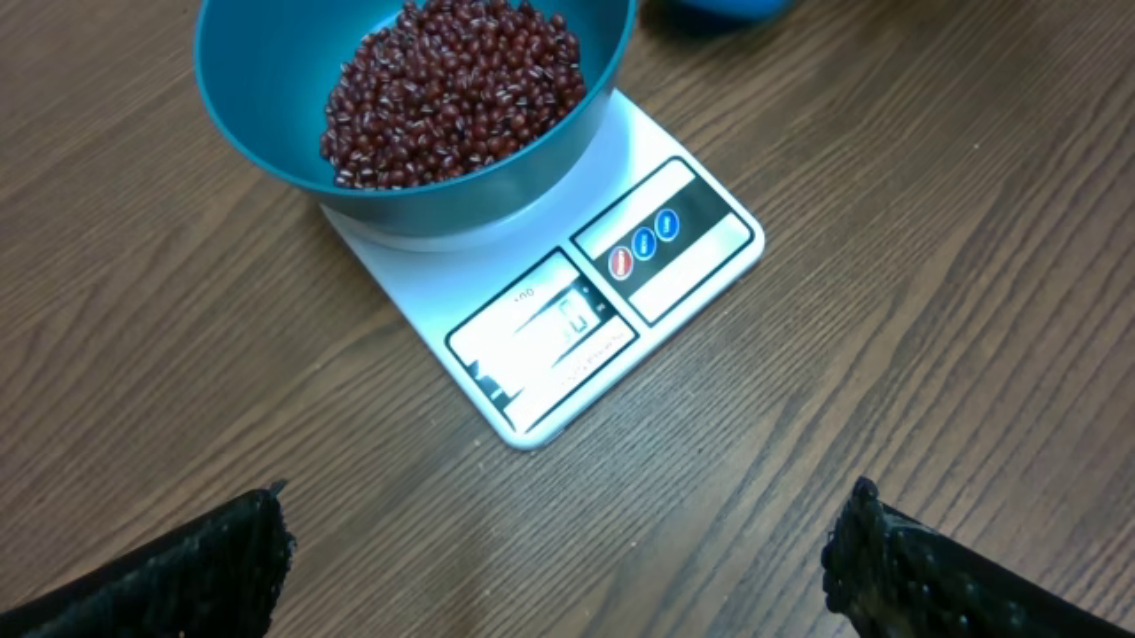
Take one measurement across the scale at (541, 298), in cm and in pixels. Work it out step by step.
Actual span ≈ 15.1 cm
Opposite edges: (422, 337), (667, 133)
Apparent span = sqrt((667 - 422)^2 + (337 - 133)^2) = 319 px
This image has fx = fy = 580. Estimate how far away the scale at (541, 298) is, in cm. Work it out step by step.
Depth = focal length * actual span / apparent span = 580 * 15.1 / 319 = 27.5 cm
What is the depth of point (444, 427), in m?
0.260
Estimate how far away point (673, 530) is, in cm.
23.8
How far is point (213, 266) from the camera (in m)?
0.298
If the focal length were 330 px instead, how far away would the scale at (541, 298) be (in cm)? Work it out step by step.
Depth = focal length * actual span / apparent span = 330 * 15.1 / 319 = 15.6 cm
